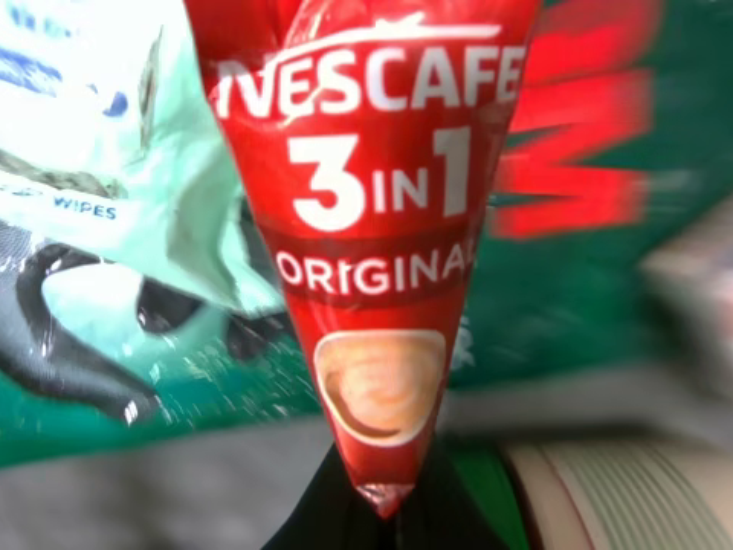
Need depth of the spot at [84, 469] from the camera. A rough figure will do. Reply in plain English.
I'd say 145mm.
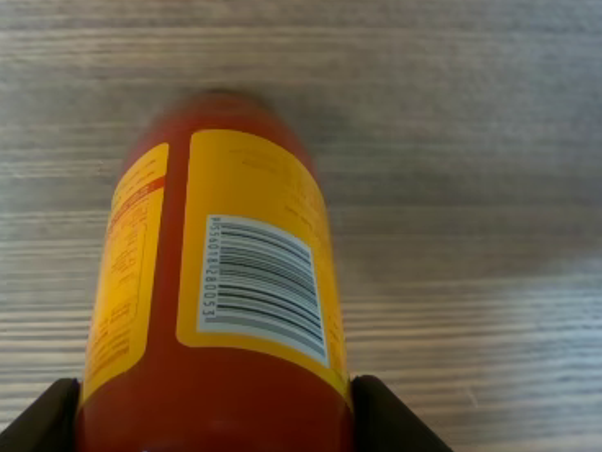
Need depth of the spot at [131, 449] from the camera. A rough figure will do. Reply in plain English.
I'd say 68mm.
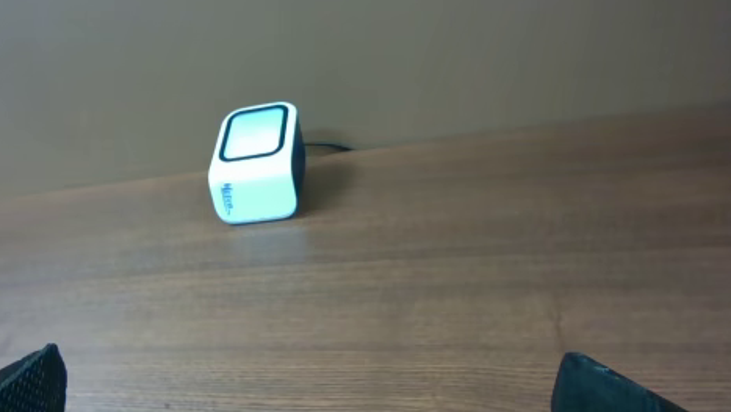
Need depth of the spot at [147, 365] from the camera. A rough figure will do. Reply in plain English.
I'd say 361mm.
